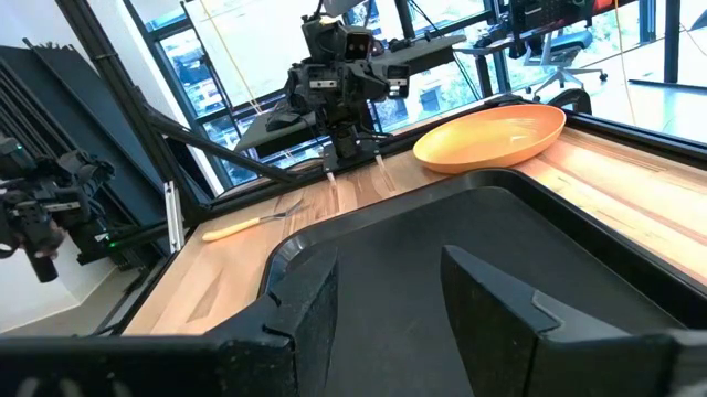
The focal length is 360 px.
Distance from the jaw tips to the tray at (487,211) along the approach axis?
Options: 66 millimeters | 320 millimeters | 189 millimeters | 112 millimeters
320 millimeters
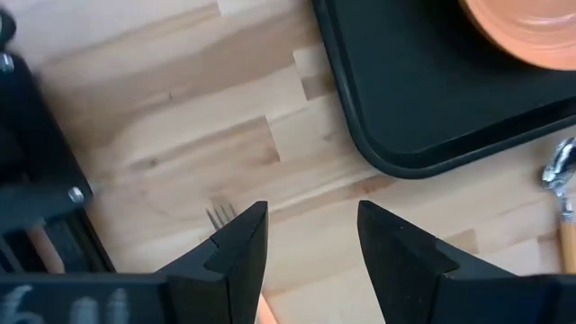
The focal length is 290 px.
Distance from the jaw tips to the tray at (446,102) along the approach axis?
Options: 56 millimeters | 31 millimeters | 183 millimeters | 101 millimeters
183 millimeters
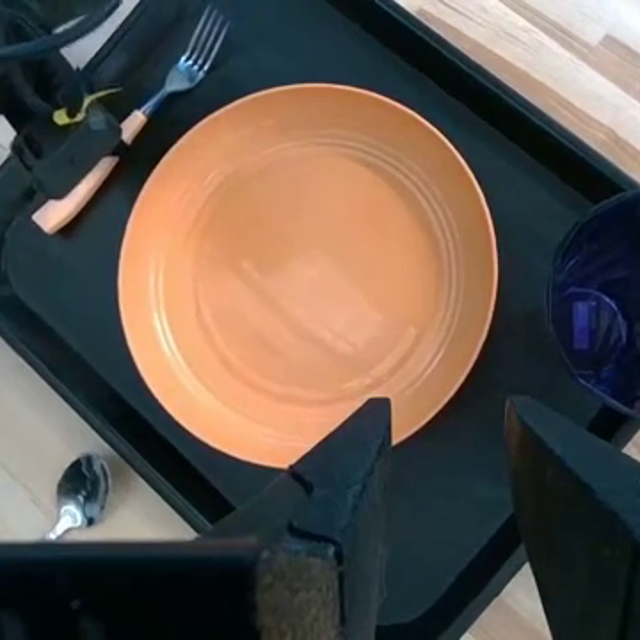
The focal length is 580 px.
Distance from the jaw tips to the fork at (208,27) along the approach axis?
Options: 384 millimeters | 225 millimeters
384 millimeters
